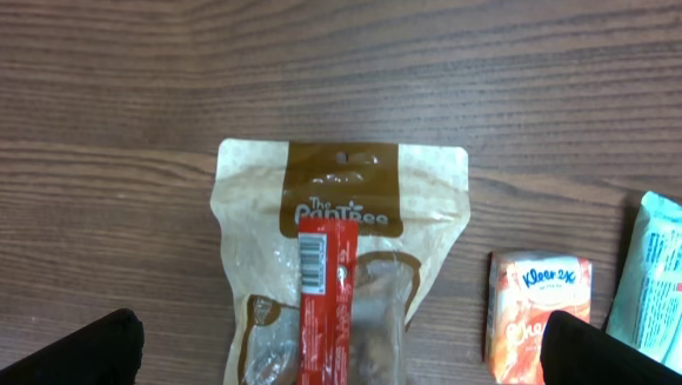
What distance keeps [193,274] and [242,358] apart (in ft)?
0.203

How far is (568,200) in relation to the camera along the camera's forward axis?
0.241 meters

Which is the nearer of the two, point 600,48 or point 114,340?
point 114,340

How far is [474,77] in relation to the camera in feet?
0.786

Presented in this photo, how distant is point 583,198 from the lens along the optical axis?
0.240 m

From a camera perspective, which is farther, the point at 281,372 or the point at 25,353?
the point at 25,353

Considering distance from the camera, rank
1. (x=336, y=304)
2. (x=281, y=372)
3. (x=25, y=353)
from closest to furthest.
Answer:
(x=336, y=304) < (x=281, y=372) < (x=25, y=353)

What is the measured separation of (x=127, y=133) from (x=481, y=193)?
0.755ft

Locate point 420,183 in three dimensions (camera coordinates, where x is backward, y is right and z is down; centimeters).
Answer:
(-23.3, 4.8, -0.6)

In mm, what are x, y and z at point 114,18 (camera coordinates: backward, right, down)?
(-243, -145, -112)

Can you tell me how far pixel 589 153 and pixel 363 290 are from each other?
16.5 cm

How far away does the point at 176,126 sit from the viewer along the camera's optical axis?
24.4 centimetres

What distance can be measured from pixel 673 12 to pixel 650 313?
18.3cm

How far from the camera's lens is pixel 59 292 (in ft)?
0.817

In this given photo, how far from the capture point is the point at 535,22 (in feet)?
0.781

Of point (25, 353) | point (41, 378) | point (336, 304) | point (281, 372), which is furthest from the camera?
point (25, 353)

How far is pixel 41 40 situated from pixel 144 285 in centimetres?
17.2

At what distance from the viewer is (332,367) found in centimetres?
20.5

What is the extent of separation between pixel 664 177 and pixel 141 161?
333mm

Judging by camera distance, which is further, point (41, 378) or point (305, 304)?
point (305, 304)

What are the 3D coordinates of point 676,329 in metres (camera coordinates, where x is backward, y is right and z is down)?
(-0.221, 0.196, 0.080)

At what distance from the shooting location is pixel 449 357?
0.246 m

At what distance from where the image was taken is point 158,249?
0.810 ft
